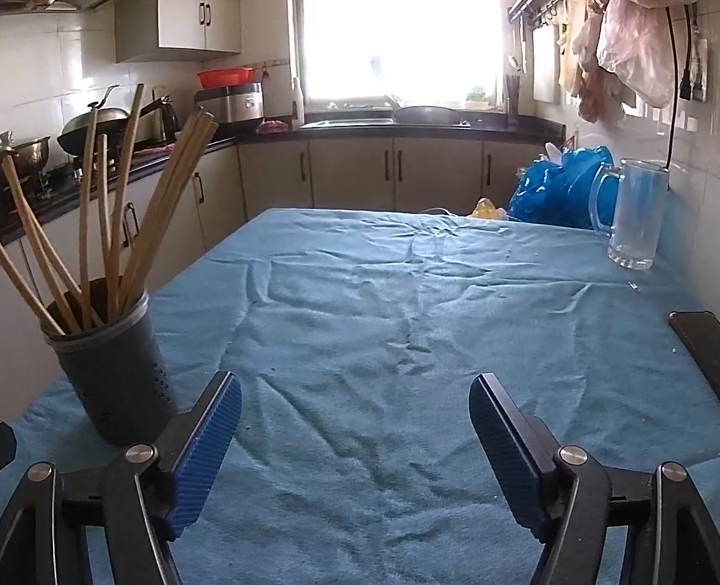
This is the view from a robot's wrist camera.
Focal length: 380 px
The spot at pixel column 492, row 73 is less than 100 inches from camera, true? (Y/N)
Y.

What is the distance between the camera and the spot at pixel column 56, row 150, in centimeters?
109.7 centimeters.

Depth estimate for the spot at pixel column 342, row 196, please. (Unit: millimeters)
1623 millimeters.

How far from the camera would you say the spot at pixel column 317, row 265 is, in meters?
0.479 meters.

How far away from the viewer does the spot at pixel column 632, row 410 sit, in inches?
9.3 inches.

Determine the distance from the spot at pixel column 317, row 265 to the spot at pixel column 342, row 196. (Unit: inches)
47.5 inches.

